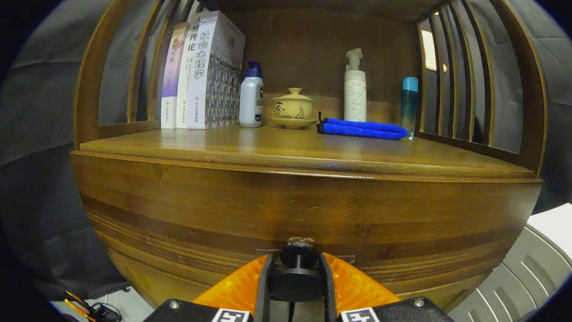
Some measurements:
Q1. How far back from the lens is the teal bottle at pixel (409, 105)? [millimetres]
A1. 353

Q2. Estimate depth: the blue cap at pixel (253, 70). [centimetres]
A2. 34.8

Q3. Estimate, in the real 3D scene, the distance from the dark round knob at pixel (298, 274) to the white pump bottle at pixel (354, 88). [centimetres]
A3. 37.0

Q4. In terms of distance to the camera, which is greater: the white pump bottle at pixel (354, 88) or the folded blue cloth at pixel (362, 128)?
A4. white pump bottle

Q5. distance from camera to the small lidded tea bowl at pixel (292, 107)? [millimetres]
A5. 352

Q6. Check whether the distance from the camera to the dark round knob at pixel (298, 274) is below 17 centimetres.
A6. yes

